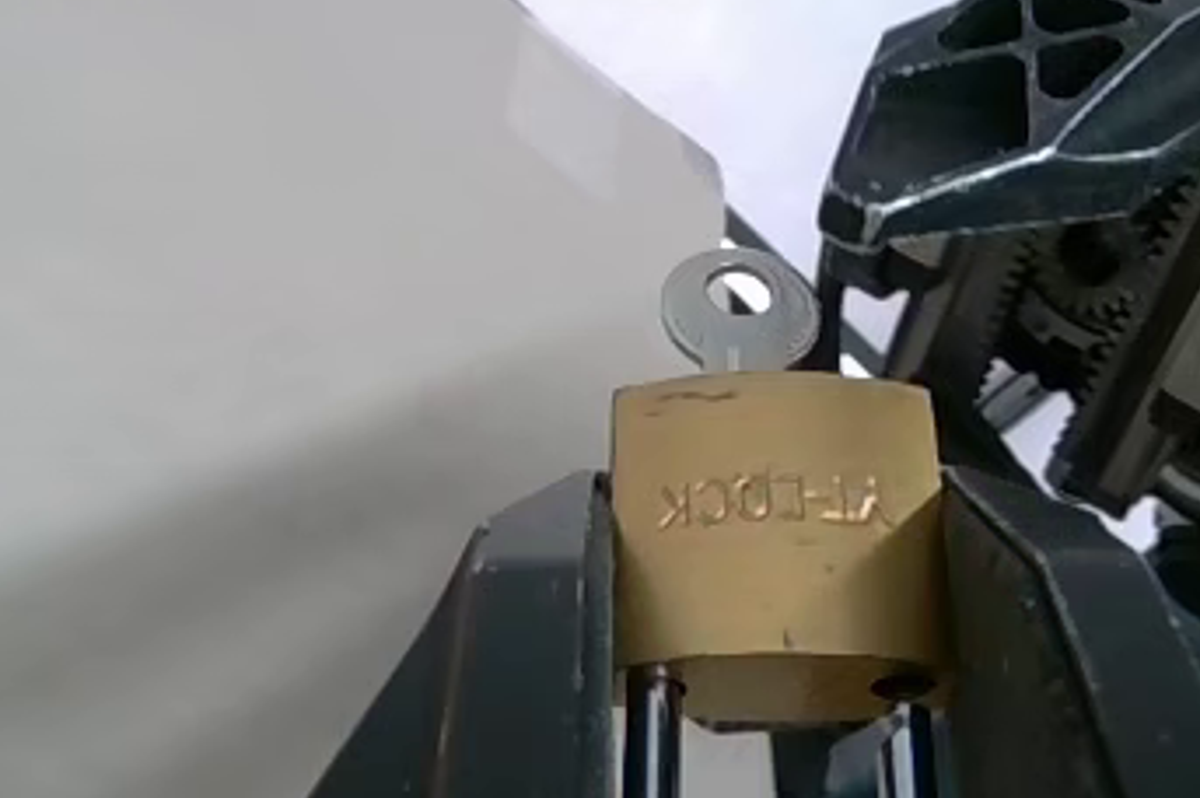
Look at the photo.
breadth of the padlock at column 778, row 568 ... 1 inch.
